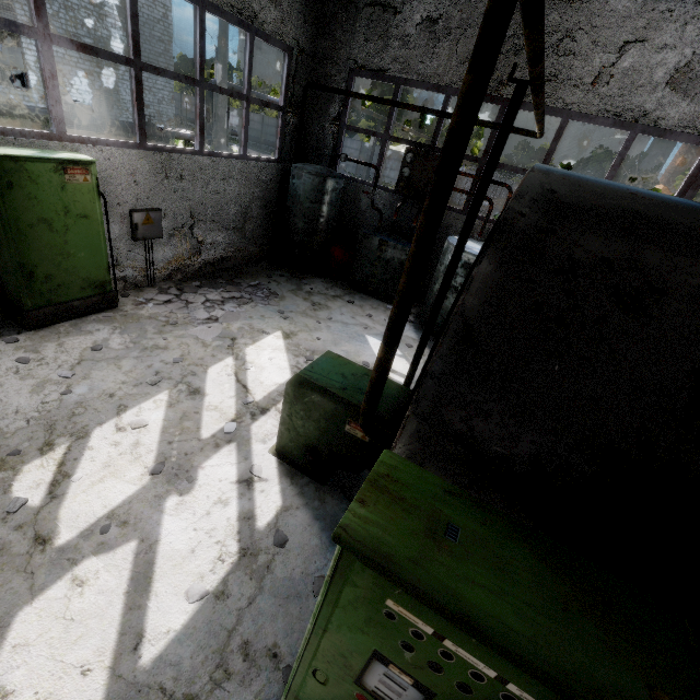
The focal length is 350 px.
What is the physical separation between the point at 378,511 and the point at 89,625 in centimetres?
299

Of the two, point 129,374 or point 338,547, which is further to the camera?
point 129,374

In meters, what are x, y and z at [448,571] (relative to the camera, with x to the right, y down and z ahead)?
(0.33, 0.74, 1.17)

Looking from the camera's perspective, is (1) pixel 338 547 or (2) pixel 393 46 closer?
(1) pixel 338 547

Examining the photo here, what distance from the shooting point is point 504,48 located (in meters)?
7.39

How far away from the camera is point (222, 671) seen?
2666mm

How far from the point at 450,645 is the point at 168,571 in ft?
9.72

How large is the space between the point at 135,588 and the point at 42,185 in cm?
530

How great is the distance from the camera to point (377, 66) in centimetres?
855

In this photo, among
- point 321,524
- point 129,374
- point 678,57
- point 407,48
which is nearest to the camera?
point 321,524

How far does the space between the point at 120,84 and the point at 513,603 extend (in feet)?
119

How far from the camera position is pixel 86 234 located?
5.61 metres

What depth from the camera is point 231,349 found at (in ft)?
20.4

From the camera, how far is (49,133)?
5.09 meters

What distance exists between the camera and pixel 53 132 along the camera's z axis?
512 centimetres

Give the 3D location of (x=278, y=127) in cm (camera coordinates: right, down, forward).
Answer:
(-186, -577, 908)

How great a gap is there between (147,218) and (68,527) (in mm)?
5664

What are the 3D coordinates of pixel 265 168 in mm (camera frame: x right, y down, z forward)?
(-2212, -4723, 9133)

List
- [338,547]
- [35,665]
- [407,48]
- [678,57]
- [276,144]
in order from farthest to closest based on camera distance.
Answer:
[276,144] → [407,48] → [678,57] → [35,665] → [338,547]

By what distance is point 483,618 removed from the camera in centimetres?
107

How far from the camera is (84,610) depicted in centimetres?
278

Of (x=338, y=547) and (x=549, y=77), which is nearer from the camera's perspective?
(x=338, y=547)

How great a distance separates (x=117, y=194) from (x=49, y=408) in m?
3.99
